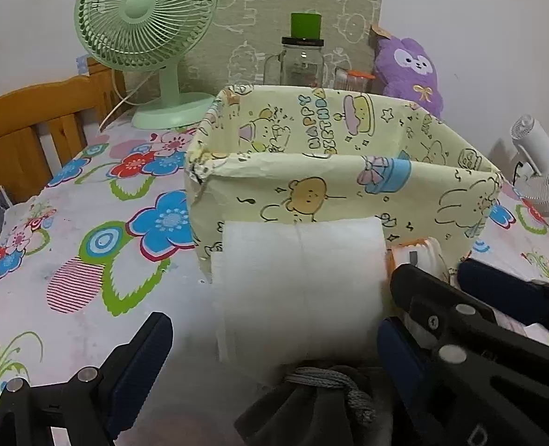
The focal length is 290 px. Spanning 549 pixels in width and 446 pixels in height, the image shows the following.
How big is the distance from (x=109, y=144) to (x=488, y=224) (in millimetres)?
538

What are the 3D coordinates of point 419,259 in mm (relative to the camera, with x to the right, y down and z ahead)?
(65, 16, 117)

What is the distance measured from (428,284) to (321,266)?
5.0 centimetres

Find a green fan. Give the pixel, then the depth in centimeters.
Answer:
[145, 15], 27.9 centimeters

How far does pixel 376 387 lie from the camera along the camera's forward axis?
0.339ft

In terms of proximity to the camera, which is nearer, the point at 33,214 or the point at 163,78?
the point at 33,214

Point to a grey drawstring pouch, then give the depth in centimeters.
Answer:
(308, 420), 9.1 centimeters

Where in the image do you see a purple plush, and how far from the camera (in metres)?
[411, 71], 0.453 metres

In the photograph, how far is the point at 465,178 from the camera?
5.39 inches

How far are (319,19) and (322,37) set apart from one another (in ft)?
0.45

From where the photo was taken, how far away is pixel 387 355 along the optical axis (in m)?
0.09

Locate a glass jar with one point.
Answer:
(304, 61)

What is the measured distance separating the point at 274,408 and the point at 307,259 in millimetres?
69

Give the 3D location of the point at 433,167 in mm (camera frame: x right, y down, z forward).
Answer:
(85, -31, 135)

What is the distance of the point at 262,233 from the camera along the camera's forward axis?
134 millimetres

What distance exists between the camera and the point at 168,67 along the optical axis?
419mm

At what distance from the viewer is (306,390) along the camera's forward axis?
103mm

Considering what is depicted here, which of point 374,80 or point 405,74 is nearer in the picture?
point 405,74

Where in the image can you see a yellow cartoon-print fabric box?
[341,187]

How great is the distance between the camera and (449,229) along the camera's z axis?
0.16 meters

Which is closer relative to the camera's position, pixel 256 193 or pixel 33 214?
pixel 256 193

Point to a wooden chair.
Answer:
(15, 136)

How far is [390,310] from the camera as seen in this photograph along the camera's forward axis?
4.70 inches
